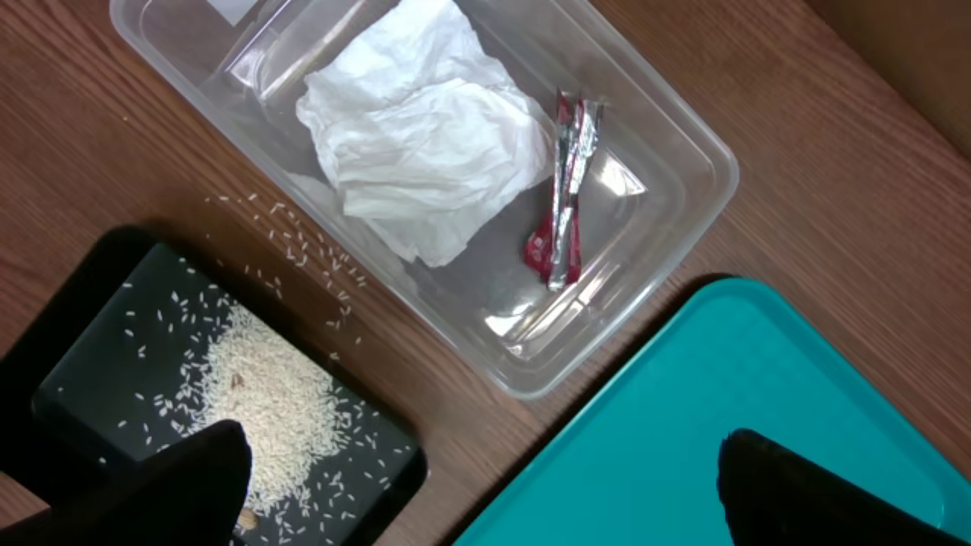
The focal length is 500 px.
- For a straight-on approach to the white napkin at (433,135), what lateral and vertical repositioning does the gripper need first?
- Left 1.5 inches, up 0.4 inches
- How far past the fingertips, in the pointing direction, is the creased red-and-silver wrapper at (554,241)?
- 9.2 inches
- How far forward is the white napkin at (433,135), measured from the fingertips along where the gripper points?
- 10.4 inches
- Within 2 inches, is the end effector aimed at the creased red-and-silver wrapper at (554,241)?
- No
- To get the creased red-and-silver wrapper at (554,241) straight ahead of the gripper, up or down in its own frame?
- Down
